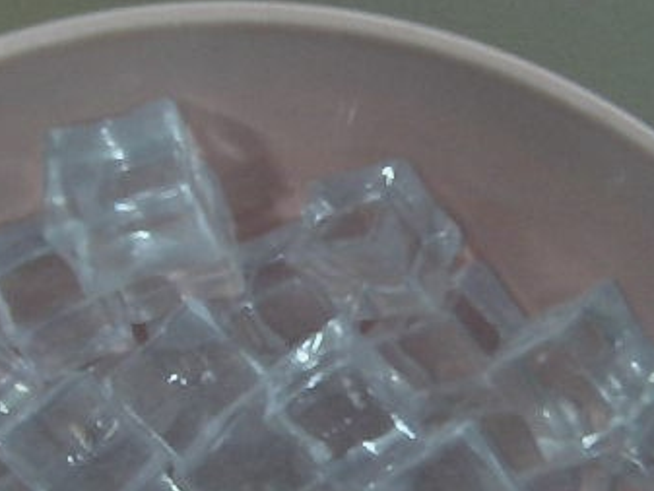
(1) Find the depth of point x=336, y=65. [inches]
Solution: 5.3 in.
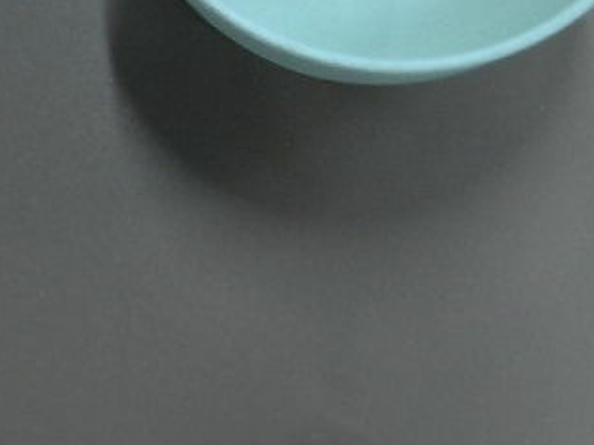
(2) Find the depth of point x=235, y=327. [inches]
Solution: 9.5 in.
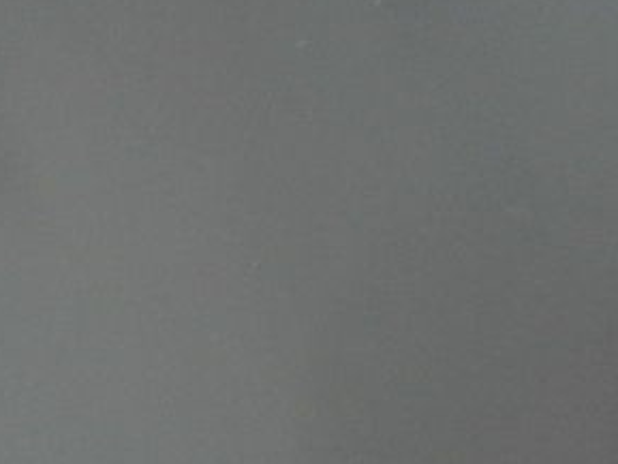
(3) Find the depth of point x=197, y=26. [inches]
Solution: 14.0 in.
